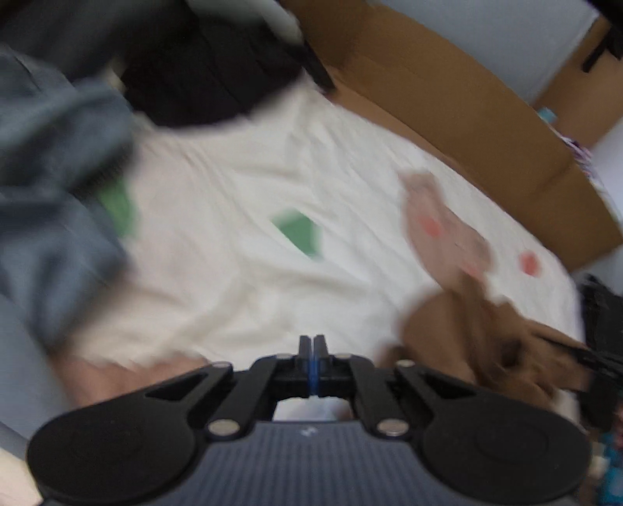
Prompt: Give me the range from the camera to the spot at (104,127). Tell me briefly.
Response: About 196 millimetres from the camera.

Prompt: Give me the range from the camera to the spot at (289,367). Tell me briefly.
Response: About 103 millimetres from the camera.

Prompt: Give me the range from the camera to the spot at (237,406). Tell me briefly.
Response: About 67 millimetres from the camera.

